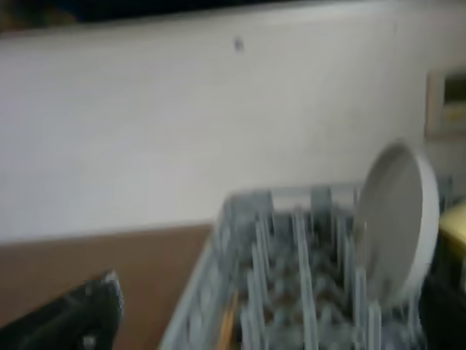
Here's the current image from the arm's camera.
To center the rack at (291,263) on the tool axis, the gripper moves 0.031m right and 0.241m down.
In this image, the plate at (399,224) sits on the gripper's right.
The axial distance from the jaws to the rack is 0.296m.
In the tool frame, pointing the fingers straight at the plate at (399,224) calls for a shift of 0.140m right and 0.120m down.
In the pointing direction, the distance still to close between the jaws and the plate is 0.217m.
